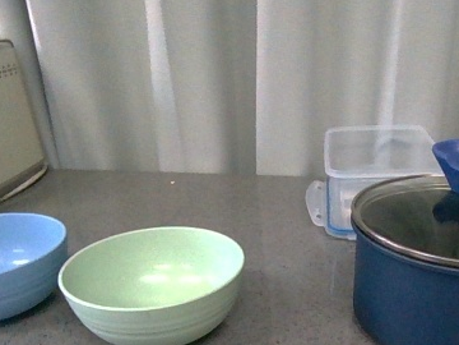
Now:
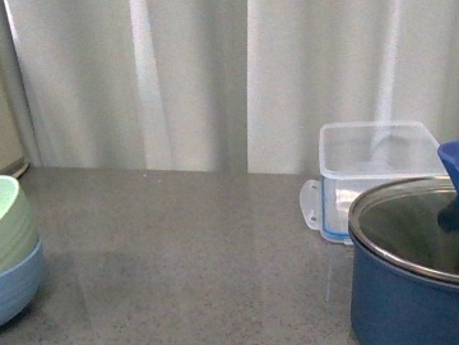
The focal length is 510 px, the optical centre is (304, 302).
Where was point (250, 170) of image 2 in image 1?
[259, 172]
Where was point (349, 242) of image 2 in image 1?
[353, 236]
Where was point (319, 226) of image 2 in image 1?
[324, 223]
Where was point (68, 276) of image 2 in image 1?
hidden
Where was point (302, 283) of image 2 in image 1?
[308, 274]
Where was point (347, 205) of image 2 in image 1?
[350, 200]
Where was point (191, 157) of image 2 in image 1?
[203, 160]
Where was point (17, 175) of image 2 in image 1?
[38, 178]
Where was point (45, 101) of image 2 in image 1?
[64, 106]
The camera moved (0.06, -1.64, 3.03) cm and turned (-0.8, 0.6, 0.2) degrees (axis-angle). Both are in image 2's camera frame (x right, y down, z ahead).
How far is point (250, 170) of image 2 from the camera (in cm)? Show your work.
Match in image 1: (259, 172)
Lens distortion: small
Without the rotation = (259, 172) rotated by (0.8, -0.6, -0.2) degrees = (253, 164)
Disparity in y = 164 - 170 = -6 px, too small to triangulate
Estimated depth ≈ 71.9 cm
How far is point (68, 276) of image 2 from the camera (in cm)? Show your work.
Match in image 1: hidden, so can't triangulate
Estimated depth ≈ 46.2 cm
